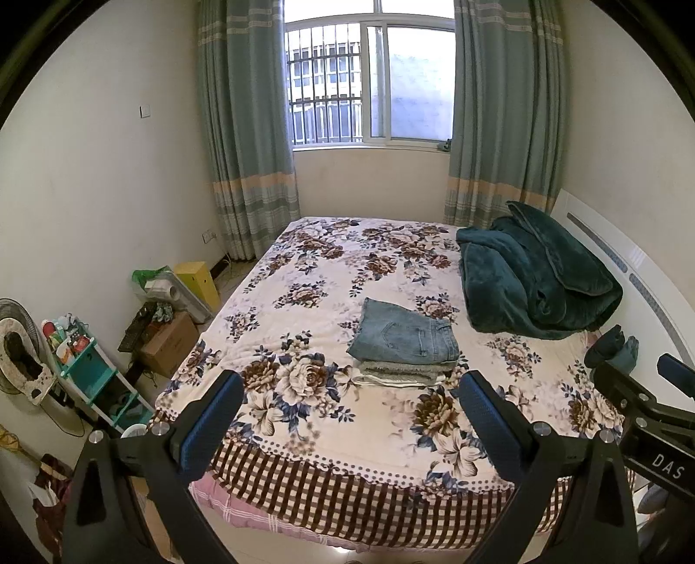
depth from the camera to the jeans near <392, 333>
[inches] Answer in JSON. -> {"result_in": 31.1}
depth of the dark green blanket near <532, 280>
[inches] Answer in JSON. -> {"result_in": 36.7}
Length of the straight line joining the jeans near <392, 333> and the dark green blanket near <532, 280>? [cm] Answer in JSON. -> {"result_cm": 68.1}
